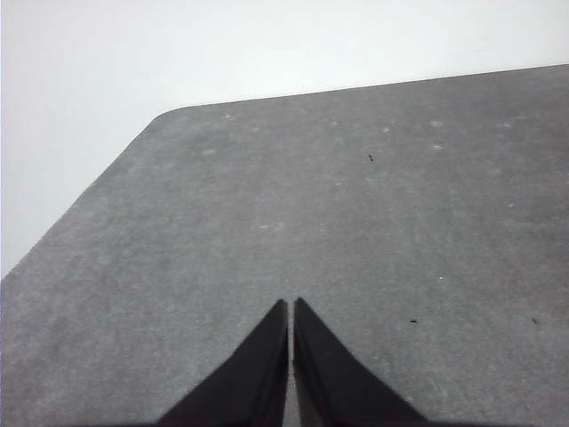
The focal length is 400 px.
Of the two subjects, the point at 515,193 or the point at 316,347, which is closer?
the point at 316,347

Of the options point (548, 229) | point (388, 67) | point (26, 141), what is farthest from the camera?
point (26, 141)

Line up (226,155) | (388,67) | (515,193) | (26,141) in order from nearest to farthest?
(515,193)
(226,155)
(388,67)
(26,141)

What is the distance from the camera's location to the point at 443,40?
66.3 centimetres

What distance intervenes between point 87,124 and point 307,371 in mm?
791

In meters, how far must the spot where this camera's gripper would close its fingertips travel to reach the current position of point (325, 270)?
0.195

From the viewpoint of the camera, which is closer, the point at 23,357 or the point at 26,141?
the point at 23,357

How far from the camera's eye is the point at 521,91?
586 mm

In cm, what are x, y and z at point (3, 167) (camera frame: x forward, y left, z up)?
(79.0, 56.2, 9.0)

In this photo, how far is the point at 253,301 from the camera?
29.8 centimetres

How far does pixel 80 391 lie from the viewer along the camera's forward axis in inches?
9.93

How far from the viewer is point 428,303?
0.902ft

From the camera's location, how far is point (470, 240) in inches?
12.77

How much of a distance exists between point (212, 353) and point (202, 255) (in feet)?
0.356

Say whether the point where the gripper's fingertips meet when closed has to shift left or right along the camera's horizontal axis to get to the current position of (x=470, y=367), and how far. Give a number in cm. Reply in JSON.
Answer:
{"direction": "right", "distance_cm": 10.1}

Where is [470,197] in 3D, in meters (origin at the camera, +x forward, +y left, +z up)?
(0.375, -0.166, 0.015)

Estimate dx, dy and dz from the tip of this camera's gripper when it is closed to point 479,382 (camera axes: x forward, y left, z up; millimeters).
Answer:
(99, -102, -63)

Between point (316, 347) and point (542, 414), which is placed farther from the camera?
point (542, 414)

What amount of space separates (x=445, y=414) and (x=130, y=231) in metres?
0.319

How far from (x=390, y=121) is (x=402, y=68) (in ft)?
0.609

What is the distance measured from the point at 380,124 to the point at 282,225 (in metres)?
0.256

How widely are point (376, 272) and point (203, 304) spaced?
133mm

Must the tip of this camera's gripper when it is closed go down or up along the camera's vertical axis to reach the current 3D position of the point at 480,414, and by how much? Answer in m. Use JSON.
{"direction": "down", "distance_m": 0.073}

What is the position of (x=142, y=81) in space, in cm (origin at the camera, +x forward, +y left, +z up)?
(71.4, 26.1, 23.4)

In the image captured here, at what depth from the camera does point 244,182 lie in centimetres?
46.0

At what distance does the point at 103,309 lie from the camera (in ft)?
1.028

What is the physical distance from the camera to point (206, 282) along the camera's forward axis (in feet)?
1.059
